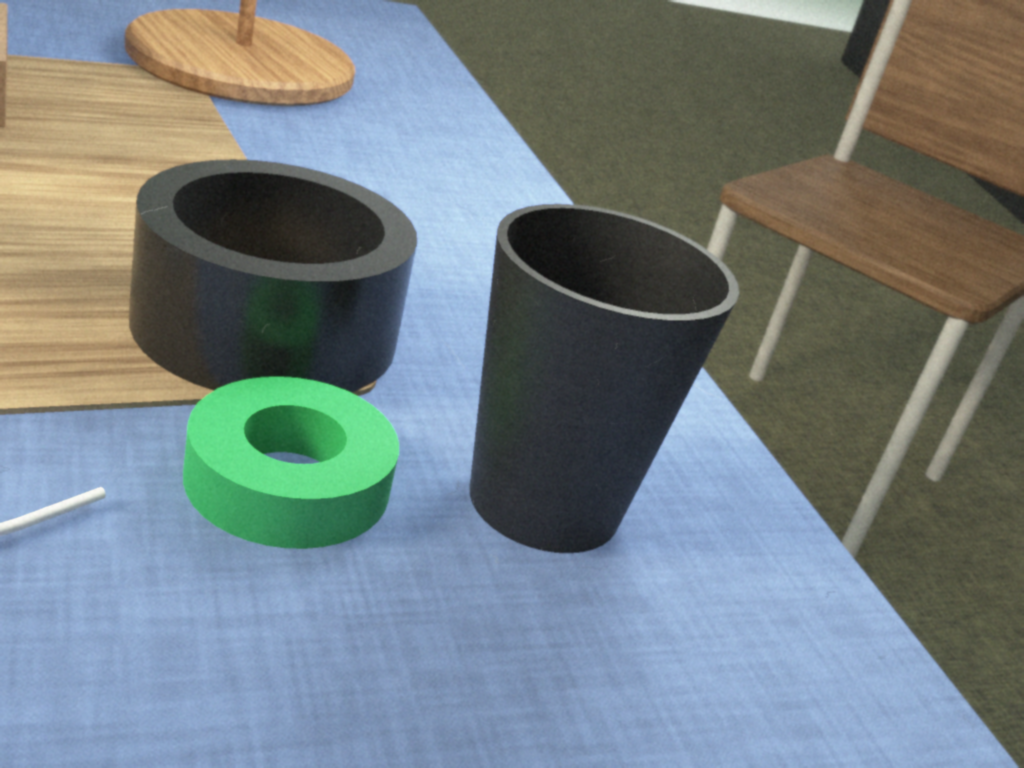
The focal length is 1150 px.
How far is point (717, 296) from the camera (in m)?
0.35
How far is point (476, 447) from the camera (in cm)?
37.2
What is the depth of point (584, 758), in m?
0.30
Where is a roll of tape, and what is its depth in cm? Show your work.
Location: (262, 303)
Opposite edges: (132, 268), (408, 286)
Apparent size = sqrt((408 - 132)**2 + (286 - 268)**2) = 277 px
Real size ~ 9.6 cm
Depth = focal length * real size / apparent size = 1150 * 9.6 / 277 = 39.9 cm
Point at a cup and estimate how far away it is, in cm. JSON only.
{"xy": [586, 367], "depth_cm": 32.4}
